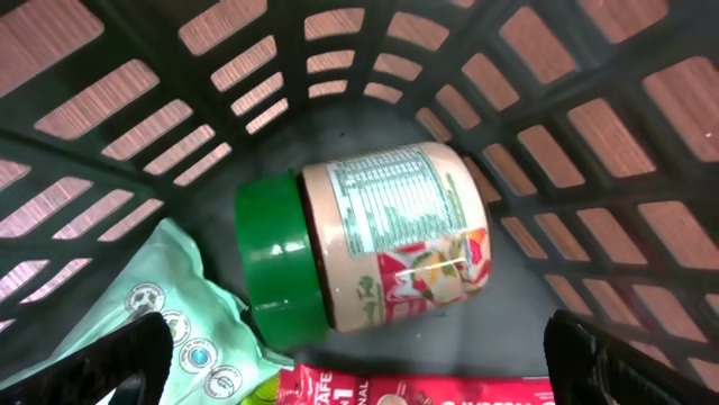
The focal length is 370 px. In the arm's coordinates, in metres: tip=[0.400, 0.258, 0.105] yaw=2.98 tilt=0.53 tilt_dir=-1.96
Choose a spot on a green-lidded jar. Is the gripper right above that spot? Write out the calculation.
Green-lidded jar: at (371, 253)
Where the gripper would land: (349, 313)
Offset right in the picture: about 0.006 m
Offset up in the picture: about 0.019 m
Picture right, in the arm's axes = (cos(yaw), sin(yaw)) = (cos(2.98), sin(2.98)) = (-0.987, 0.161)
Picture up, in the arm's axes = (-sin(yaw), cos(yaw)) = (-0.161, -0.987)
Move = offset right * picture right + offset up * picture up = 0.006 * (-0.987, 0.161) + 0.019 * (-0.161, -0.987) = (-0.009, -0.018) m
Target = tip + move = (0.400, 0.258) + (-0.009, -0.018) = (0.391, 0.240) m
Length of the move = sqrt((-0.009)^2 + (-0.018)^2) = 0.02012 m
Lined up (within 0.02 m)? 0.02012 >= 0.02, so no
